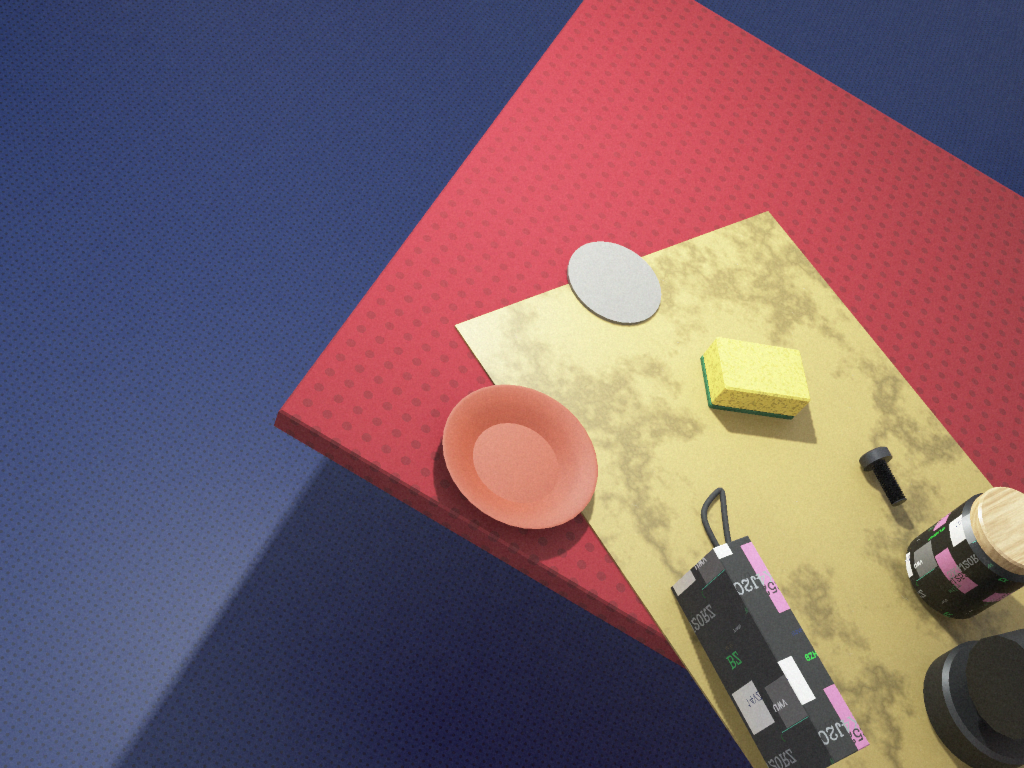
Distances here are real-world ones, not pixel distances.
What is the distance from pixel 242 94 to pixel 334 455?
117.5 cm

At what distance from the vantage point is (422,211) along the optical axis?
2.001 meters

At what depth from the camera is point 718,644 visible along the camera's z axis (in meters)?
0.987

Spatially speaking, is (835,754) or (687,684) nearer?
(835,754)

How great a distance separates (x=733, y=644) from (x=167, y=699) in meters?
0.774

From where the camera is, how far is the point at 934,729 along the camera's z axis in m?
1.035

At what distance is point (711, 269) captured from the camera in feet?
4.132

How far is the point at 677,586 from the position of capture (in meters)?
1.018

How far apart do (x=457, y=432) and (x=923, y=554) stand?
0.445 m

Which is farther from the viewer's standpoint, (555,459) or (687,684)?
(687,684)

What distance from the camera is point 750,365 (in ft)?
3.772

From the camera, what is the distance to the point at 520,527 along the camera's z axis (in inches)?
38.96

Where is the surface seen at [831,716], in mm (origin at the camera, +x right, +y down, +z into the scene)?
(244, 254, 916)

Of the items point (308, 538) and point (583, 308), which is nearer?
point (583, 308)

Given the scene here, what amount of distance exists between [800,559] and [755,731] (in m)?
0.184

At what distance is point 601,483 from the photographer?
106.4 centimetres

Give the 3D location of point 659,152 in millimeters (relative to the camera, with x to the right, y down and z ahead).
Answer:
(164, -258, 1337)
